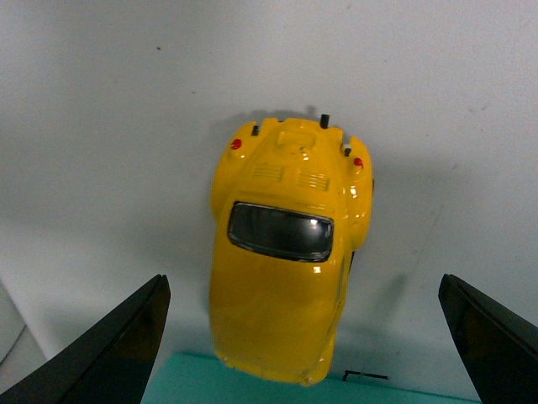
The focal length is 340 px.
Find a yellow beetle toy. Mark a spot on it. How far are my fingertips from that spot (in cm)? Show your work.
Where the fingertips would meet: at (298, 277), depth ≈ 10.2 cm
Yellow beetle toy: at (287, 253), depth ≈ 7.5 cm
Ahead = object depth − fingertip depth = 7.5 − 10.2 = -2.7 cm
Right of the fingertips ≈ -0.5 cm
Down from the fingertips ≈ -1.1 cm
Distance = √(ahead² + right² + down²) = √((-2.7)² + (-0.5)² + (-1.1)²) = 3.0 cm
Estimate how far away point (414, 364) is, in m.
0.14
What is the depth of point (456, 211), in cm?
10.2
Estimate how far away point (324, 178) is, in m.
0.08
